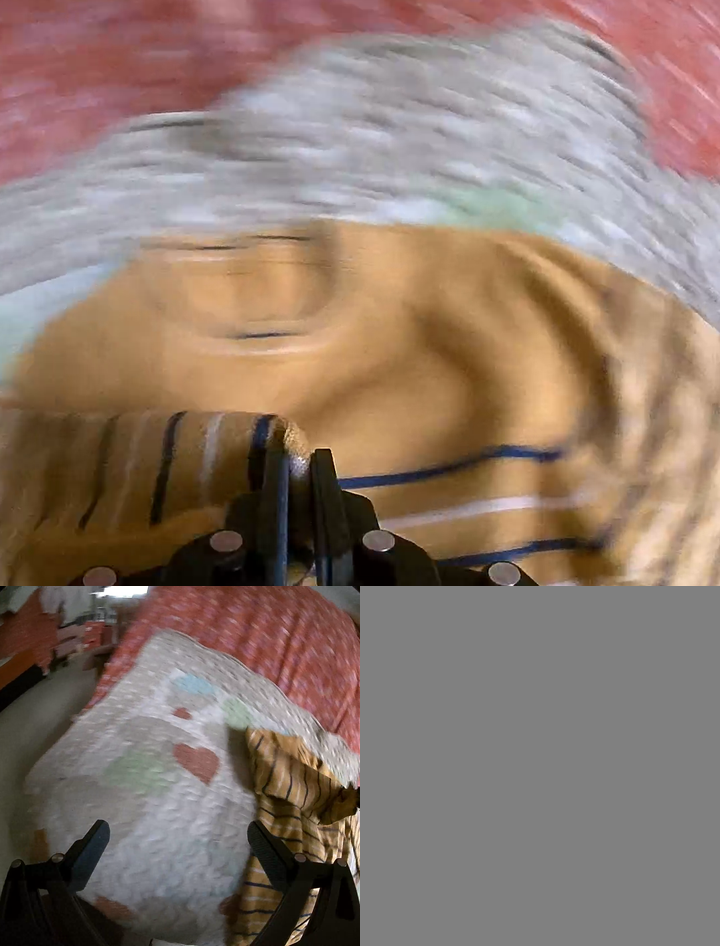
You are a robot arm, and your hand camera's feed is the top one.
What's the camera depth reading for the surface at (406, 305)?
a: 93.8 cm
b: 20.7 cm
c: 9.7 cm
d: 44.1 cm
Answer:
b
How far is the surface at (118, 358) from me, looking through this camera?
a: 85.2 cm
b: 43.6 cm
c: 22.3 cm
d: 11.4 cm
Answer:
c
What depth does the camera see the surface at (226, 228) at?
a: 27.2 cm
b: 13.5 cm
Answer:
a
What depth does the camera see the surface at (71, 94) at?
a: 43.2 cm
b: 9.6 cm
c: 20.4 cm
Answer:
c
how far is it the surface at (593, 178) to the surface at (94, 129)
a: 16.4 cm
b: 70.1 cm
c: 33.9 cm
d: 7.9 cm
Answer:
c
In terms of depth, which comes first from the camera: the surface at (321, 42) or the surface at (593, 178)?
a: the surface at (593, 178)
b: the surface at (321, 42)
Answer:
b
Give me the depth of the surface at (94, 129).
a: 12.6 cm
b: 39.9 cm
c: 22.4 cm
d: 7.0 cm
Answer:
c
